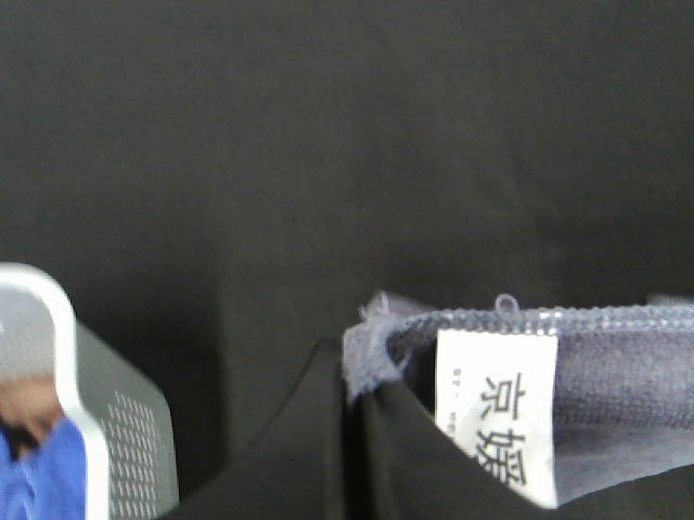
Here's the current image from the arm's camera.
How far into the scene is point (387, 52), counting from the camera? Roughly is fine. 62 cm
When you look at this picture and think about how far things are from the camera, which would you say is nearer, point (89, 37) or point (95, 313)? Point (95, 313)
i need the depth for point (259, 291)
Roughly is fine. 48 cm
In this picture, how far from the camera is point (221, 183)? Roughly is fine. 54 cm
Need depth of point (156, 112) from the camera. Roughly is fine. 59 cm
